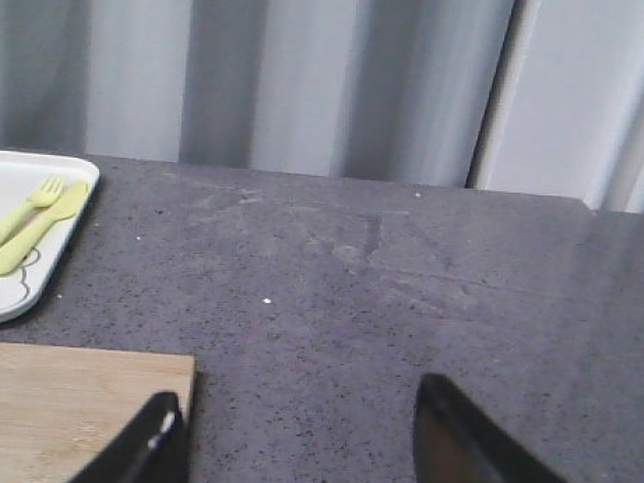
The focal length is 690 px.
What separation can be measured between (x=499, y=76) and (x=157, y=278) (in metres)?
0.42

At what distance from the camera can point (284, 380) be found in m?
0.46

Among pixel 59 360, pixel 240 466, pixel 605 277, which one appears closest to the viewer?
pixel 240 466

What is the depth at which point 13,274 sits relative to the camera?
509mm

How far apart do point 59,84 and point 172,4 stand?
15.6 cm

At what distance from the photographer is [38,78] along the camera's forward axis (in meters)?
0.72

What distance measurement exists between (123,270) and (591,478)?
0.36 m

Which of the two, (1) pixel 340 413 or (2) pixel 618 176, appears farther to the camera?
(2) pixel 618 176

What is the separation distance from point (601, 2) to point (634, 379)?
1.191 feet

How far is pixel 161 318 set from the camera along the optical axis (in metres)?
0.49

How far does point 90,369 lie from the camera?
0.41 m

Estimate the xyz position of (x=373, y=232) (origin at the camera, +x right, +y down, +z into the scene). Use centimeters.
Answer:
(4.9, -0.9, 65.2)

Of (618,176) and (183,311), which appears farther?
(618,176)

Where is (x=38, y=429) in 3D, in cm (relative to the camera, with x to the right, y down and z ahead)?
(-15.4, 10.2, 37.0)

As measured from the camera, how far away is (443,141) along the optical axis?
75.2cm

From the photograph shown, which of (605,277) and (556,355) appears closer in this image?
(556,355)

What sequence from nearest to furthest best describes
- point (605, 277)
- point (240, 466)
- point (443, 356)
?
point (240, 466) < point (443, 356) < point (605, 277)

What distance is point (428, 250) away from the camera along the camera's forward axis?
636mm

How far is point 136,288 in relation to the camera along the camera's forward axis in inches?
20.57

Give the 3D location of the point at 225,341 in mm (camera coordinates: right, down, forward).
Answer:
(-68, 71, 482)

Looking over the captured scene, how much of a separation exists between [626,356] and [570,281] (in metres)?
0.10

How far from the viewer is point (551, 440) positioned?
44.2 centimetres

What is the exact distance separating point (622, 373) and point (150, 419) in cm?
48.6
